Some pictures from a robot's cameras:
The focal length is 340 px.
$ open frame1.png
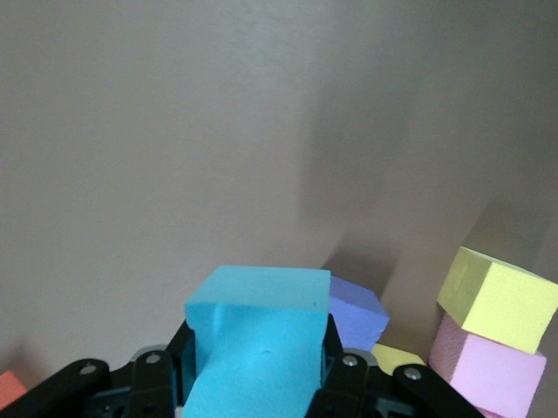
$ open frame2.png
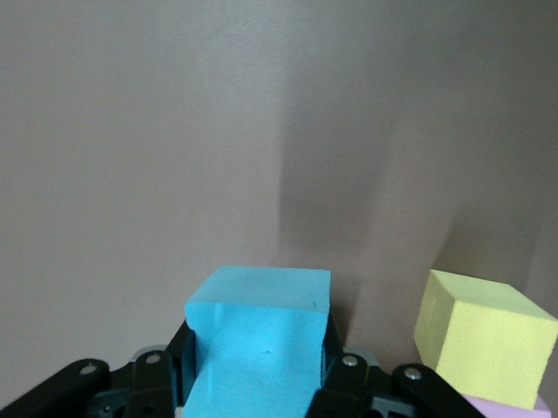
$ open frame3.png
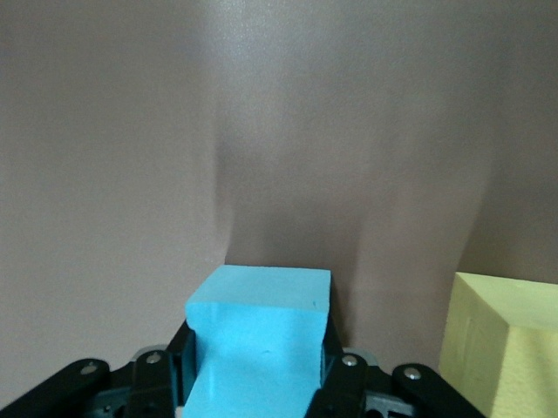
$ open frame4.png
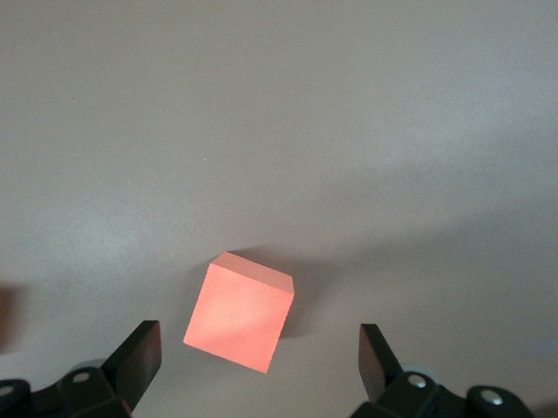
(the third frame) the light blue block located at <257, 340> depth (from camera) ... 5.3 inches
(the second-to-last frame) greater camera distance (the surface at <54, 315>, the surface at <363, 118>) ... the surface at <54, 315>
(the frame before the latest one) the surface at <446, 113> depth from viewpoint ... 6.7 inches
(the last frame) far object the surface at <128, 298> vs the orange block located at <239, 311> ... the surface at <128, 298>
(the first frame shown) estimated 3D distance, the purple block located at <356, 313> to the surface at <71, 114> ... 12.3 inches
